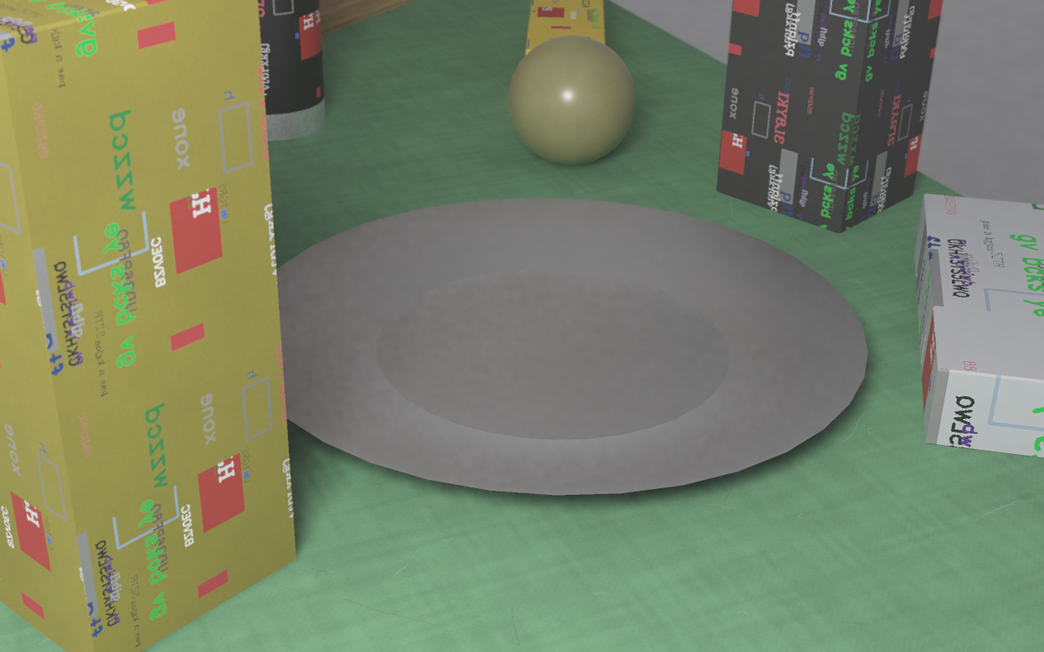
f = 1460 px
Question: The ball at pixel (571, 99) — depth? Tell me briefly.
Answer: 727 mm.

Question: Note to self: check how much farther the plate at pixel (562, 346) is from the camera than pixel (89, 517). Tell me briefly.
Answer: Roughly 192 mm.

Question: Find the distance between pixel (283, 326) and the camera. Answer in a sentence.
Answer: The camera is 576 mm from pixel (283, 326).

Question: Range to pixel (8, 180)? Tell me briefly.
Answer: Depth: 347 mm.

Question: Compute the depth difference, pixel (850, 516) minus pixel (208, 178). Tell me briefly.
Answer: Around 106 mm, I think.

Question: What distance is pixel (249, 495) from the camera at? Tell me briefly.
Answer: Around 438 mm.

